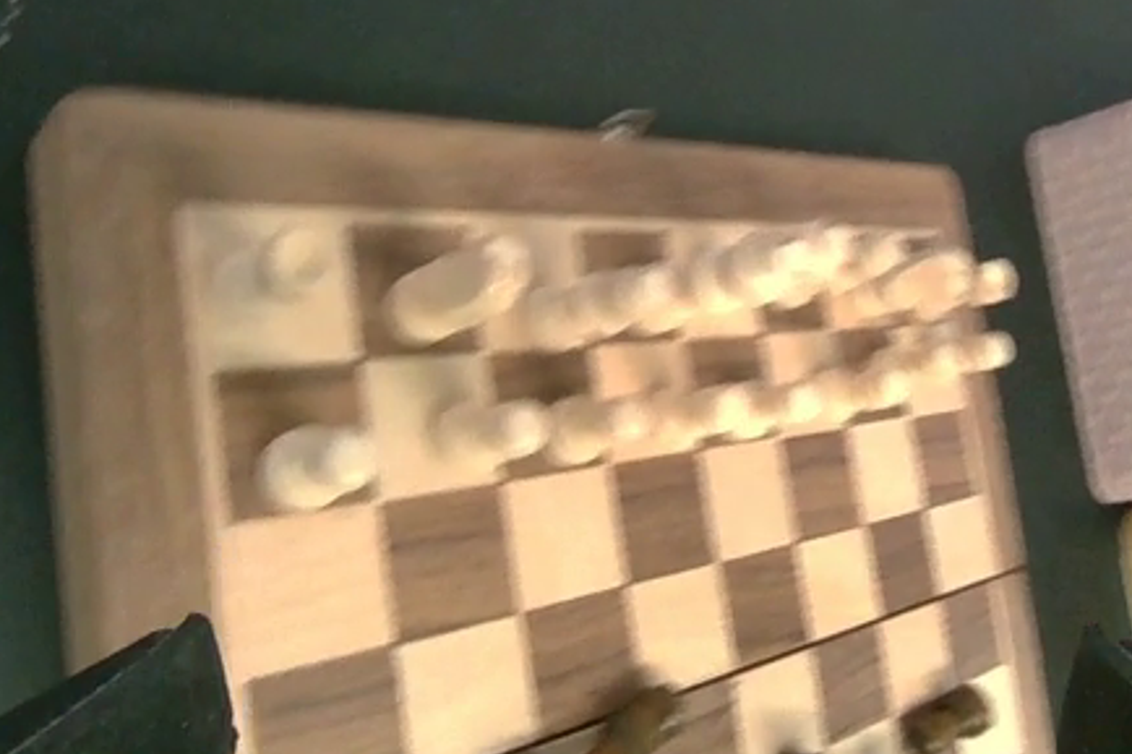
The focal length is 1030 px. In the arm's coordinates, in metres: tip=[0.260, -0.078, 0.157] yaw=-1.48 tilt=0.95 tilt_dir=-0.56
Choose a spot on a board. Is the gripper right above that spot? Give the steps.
Board: pixel (426, 630)
Going straight down, the gripper lands at: (178, 637)
Error right in the image ≈ 0.043 m
Error up in the image ≈ 0.002 m
Image right, in the arm's axes = (cos(yaw), sin(yaw)) = (cos(-1.48), sin(-1.48)) = (0.091, -0.996)
Image up, in the arm's axes = (-sin(yaw), cos(yaw)) = (0.996, 0.091)
Move = error right × image right + error up × image up = 0.043 × (0.091, -0.996) + 0.002 × (0.996, 0.091) = (0.006, -0.043) m
New position = tip + move = (0.260, -0.078) + (0.006, -0.043) = (0.266, -0.121) m
Distance to move = √(0.006² + (-0.043)²) = 0.043 m
Lined up (within 0.02 m)? 0.043 ≥ 0.02, so no
